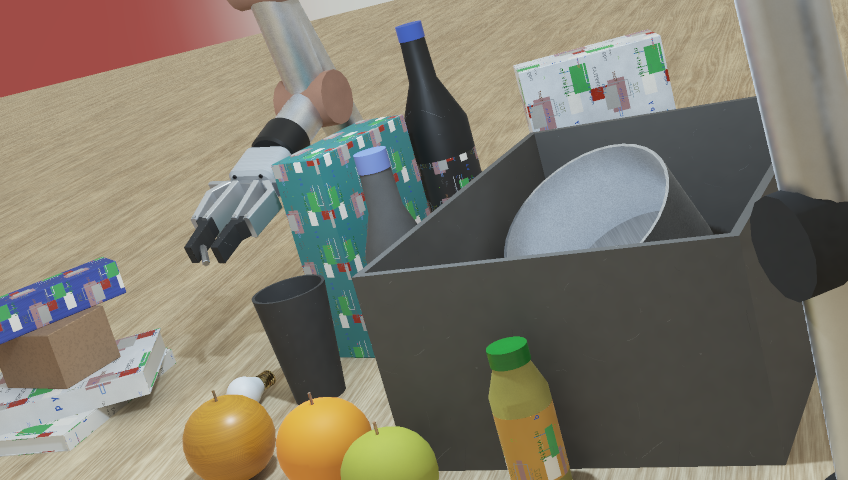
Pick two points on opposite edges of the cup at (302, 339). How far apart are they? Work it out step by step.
Real span ≈ 6.1 cm
Edge pixels: (271, 345), (334, 333)
Apparent span = √((334 − 271)² + (345 − 333)²) = 64 px
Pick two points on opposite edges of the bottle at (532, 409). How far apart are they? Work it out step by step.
Real span ≈ 4.3 cm
Edge pixels: (494, 420), (553, 404)
Apparent span = √((553 − 494)² + (420 − 404)²) = 61 px
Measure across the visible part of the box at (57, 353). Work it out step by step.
Real span ≈ 6.8 cm
Edge pixels: (46, 326), (71, 386)
Apparent span = √((71 − 46)² + (386 − 326)²) = 65 px
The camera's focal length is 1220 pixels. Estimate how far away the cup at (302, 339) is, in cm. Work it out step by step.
Distance = focal length × real span / apparent span = 1220 × 6.1 / 64 = 116.3 cm
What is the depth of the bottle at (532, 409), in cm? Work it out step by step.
Distance = focal length × real span / apparent span = 1220 × 4.3 / 61 = 86.0 cm
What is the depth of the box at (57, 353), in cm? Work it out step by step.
Distance = focal length × real span / apparent span = 1220 × 6.8 / 65 = 127.6 cm
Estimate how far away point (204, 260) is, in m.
1.229
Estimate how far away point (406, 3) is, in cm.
543.6
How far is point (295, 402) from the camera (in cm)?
119.2
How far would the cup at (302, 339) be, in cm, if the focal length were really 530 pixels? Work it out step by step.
Distance = focal length × real span / apparent span = 530 × 6.1 / 64 = 50.5 cm
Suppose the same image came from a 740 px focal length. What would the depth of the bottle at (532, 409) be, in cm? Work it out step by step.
Distance = focal length × real span / apparent span = 740 × 4.3 / 61 = 52.2 cm
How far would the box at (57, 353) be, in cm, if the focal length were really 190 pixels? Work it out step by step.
Distance = focal length × real span / apparent span = 190 × 6.8 / 65 = 19.9 cm
